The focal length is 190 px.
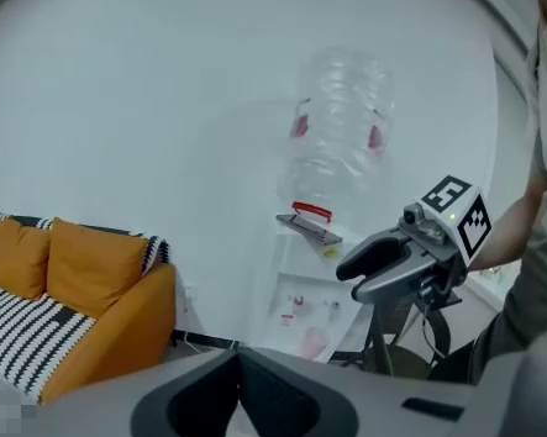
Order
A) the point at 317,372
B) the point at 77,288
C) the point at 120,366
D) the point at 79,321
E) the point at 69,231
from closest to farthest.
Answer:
the point at 317,372, the point at 120,366, the point at 79,321, the point at 77,288, the point at 69,231

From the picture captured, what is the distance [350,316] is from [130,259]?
767 mm

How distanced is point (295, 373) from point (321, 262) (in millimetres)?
407

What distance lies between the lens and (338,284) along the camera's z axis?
489 mm

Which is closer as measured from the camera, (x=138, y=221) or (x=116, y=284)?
(x=116, y=284)

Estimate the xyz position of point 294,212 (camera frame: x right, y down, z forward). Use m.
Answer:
(0.059, -0.016, 0.538)

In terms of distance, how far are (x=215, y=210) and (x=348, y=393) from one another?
730mm

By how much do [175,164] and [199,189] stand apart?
0.137m

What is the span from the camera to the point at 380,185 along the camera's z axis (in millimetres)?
768

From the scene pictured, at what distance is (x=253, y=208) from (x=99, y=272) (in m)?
0.647

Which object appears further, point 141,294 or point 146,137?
point 146,137

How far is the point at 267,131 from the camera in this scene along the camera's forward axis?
682 millimetres

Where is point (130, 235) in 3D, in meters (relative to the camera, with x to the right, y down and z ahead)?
(-0.610, 0.050, 0.656)

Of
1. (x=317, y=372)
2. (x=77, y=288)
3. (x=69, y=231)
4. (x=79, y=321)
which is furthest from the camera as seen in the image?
(x=69, y=231)

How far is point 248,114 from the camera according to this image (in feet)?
2.177

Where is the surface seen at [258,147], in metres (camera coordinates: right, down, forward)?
(-0.049, -0.265, 0.691)

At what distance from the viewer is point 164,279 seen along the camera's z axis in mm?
645

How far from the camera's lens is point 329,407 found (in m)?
0.038

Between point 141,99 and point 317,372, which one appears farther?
point 141,99

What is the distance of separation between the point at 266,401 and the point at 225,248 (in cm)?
72.7

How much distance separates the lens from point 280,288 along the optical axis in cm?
47.3

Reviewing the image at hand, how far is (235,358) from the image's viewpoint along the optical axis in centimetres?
8.0

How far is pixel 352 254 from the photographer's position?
256mm
